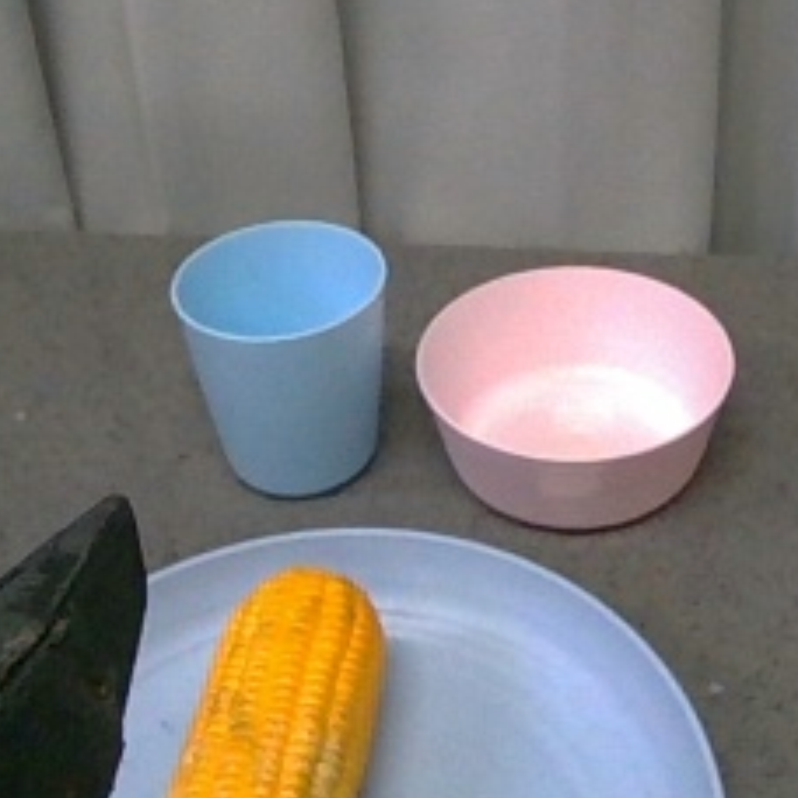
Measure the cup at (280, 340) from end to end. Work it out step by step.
Actual size ≈ 10.4 cm
Edges: (280, 222), (280, 495)
Size in pixels = 495 − 222 = 273 px
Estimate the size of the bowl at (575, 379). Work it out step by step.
Actual size ≈ 11.5 cm
Edges: (425, 397), (722, 397)
Size in pixels = 722 − 425 = 297 px
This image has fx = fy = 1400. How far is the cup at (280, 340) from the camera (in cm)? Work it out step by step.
Depth = focal length × actual size ÷ size in pixels = 1400 × 10.4 ÷ 273 = 53.3 cm
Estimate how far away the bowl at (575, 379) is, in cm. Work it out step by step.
Depth = focal length × actual size ÷ size in pixels = 1400 × 11.5 ÷ 297 = 54.2 cm
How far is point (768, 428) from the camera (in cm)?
56.6
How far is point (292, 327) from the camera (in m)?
0.552
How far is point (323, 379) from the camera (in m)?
0.498
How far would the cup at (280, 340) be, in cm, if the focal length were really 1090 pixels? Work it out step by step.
Depth = focal length × actual size ÷ size in pixels = 1090 × 10.4 ÷ 273 = 41.5 cm
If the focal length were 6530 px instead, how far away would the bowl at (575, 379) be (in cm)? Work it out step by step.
Depth = focal length × actual size ÷ size in pixels = 6530 × 11.5 ÷ 297 = 252.8 cm
